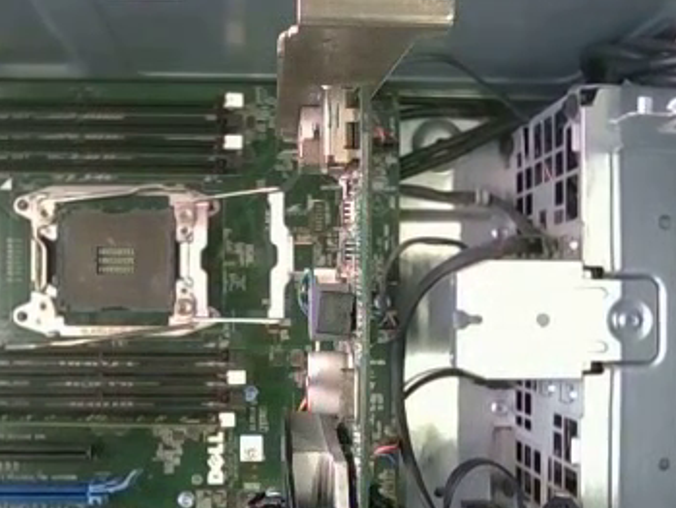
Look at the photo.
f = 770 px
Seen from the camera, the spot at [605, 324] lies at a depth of 317 mm.
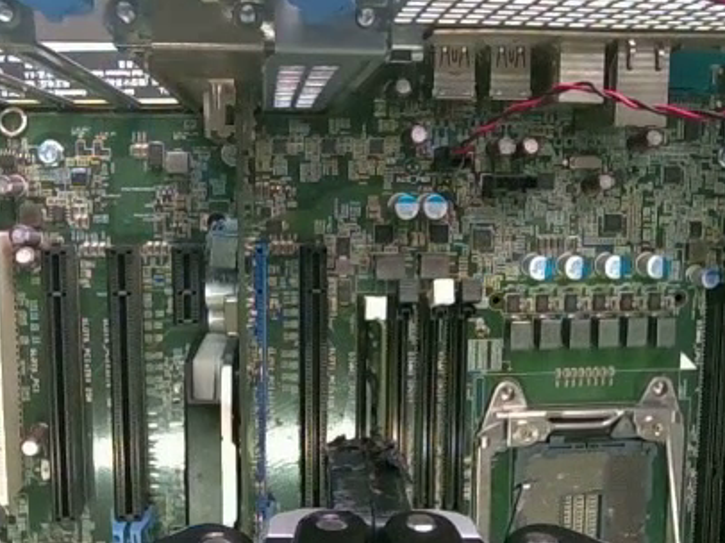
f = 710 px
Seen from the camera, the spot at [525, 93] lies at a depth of 220 mm.
